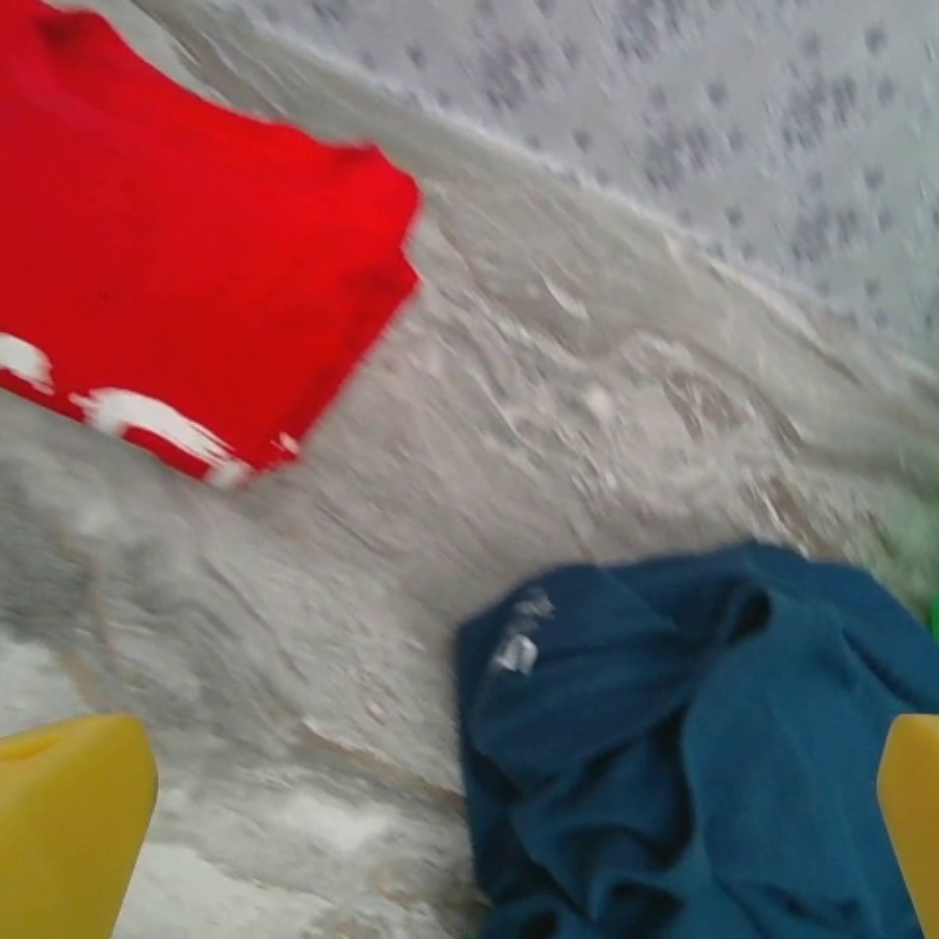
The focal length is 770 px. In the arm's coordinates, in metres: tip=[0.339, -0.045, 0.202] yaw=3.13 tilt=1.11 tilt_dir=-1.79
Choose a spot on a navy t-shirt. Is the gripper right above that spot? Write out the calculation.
Navy t-shirt: at (730, 763)
Where the gripper would land: (279, 910)
Offset right in the picture ≈ 0.118 m
Offset up in the picture ≈ 0.037 m
Picture right, in the arm's axes = (cos(yaw), sin(yaw)) = (cos(3.13), sin(3.13)) = (-1.000, 0.012)
Picture up, in the arm's axes = (-sin(yaw), cos(yaw)) = (-0.012, -1.000)
Move = offset right × picture right + offset up × picture up = 0.118 × (-1.000, 0.012) + 0.037 × (-0.012, -1.000) = (-0.118, -0.036) m
Target = tip + move = (0.339, -0.045) + (-0.118, -0.036) = (0.221, -0.081) m
Length of the move = √((-0.118)² + (-0.036)²) = 0.123 m
Lined up (within 0.02 m)? 0.123 ≥ 0.02, so no
